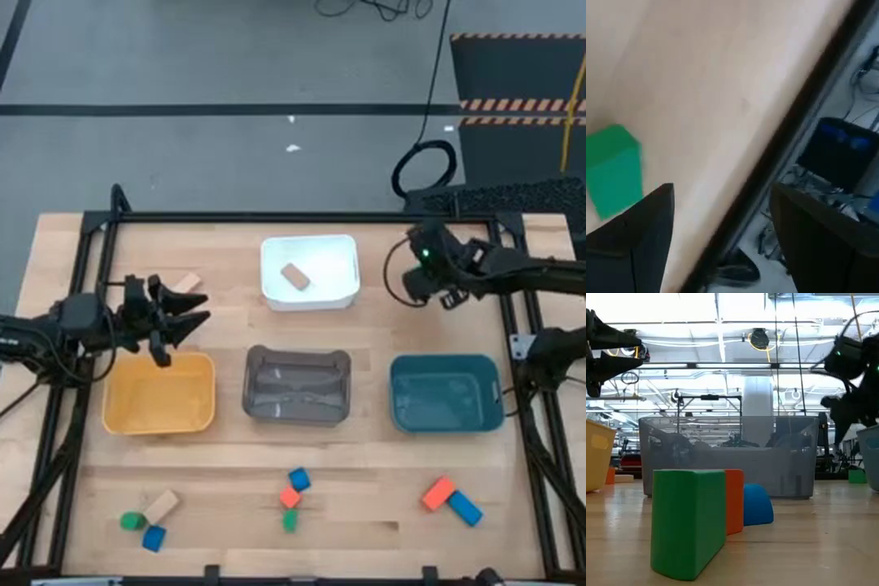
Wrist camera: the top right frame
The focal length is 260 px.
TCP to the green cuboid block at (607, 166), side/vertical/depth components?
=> Left by 51 mm, up by 5 mm, forward by 15 mm.
